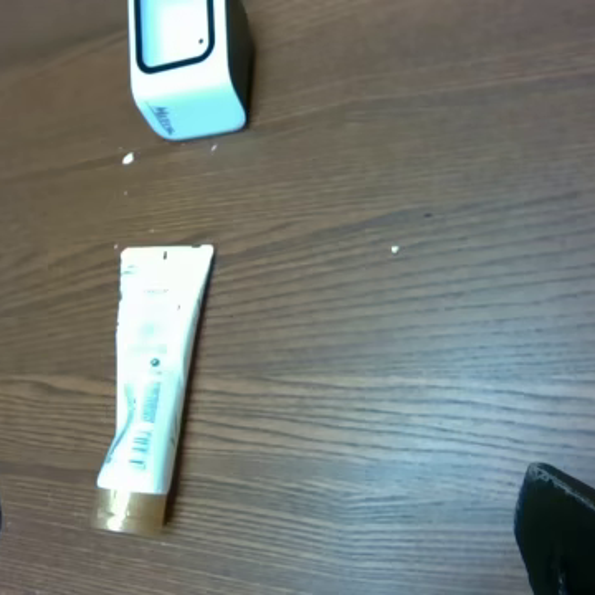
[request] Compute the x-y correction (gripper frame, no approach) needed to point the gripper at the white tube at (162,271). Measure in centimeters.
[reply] 7.5 centimeters to the left; 8.9 centimeters down
